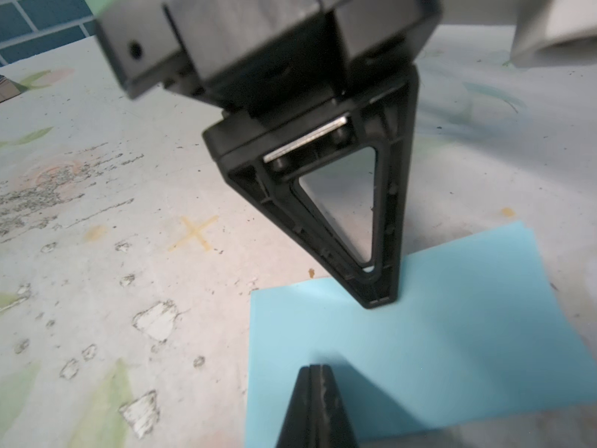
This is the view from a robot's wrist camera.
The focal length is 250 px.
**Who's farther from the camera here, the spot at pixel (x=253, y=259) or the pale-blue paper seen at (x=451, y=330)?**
spot at pixel (x=253, y=259)

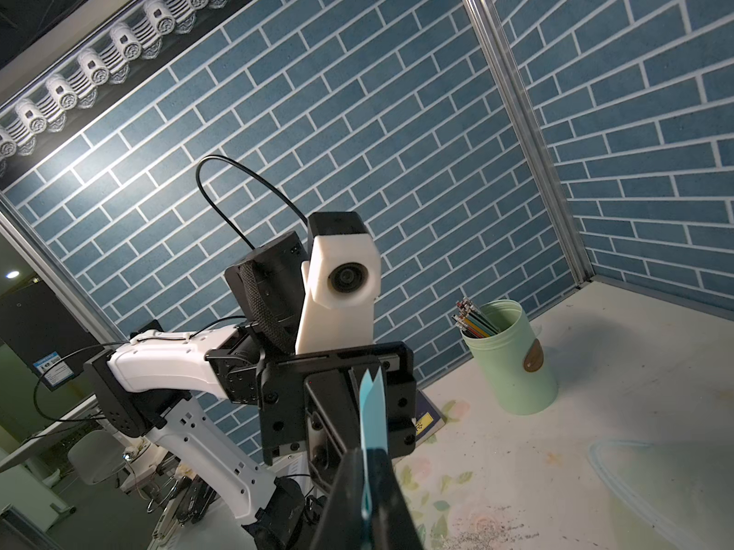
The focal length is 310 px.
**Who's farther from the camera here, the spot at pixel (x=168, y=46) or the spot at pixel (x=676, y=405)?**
spot at pixel (x=168, y=46)

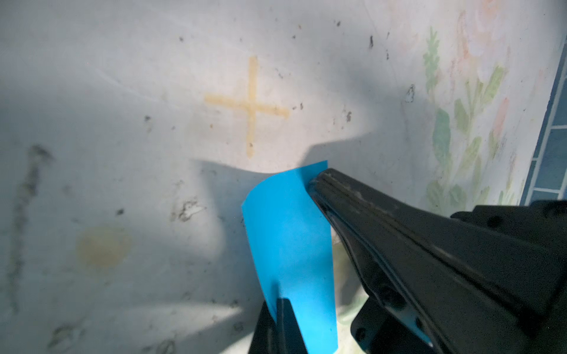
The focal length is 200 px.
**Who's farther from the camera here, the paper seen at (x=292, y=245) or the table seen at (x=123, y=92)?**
paper

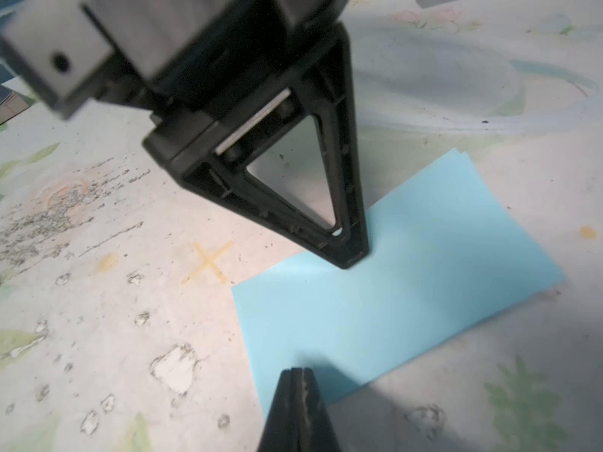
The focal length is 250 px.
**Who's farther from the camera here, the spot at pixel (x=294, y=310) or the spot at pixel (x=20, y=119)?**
spot at pixel (x=20, y=119)

